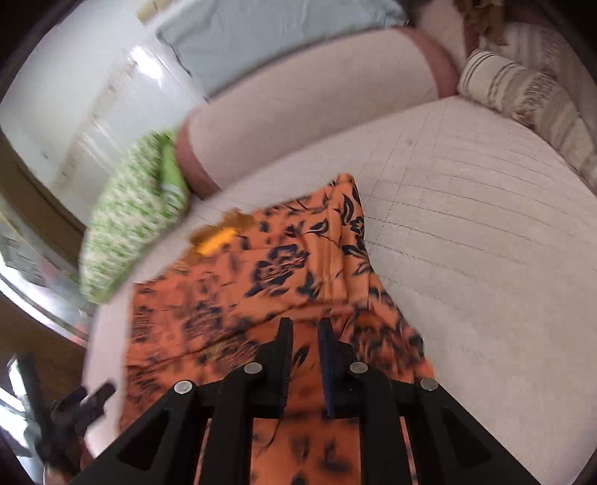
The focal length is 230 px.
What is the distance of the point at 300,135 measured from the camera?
44.3 centimetres

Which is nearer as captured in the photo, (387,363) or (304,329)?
(387,363)

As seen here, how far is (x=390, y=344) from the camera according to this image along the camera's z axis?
15.9 cm

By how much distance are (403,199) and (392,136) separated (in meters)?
0.168

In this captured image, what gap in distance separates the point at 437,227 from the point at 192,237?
0.378 metres

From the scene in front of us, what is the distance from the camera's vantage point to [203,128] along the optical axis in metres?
0.452

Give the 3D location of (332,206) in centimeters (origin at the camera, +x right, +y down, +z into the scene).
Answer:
(3.2, -5.9, 23.9)

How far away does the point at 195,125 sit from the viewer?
462 mm

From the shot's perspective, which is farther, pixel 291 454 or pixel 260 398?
pixel 291 454

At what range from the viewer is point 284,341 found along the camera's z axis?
98mm

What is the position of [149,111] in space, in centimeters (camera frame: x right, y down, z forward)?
(-56.9, -56.3, 57.0)

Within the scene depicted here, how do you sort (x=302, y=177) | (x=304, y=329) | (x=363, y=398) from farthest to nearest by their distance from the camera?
(x=302, y=177)
(x=304, y=329)
(x=363, y=398)

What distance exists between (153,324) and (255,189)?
313mm

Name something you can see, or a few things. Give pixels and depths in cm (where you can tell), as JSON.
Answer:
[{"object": "pale mattress", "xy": [466, 223], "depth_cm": 18.5}, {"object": "glass door", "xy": [22, 283]}]

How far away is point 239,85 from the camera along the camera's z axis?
417 mm

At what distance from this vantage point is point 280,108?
40.7 cm

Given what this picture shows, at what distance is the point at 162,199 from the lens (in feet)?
1.483

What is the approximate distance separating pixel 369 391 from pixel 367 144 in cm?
38.1
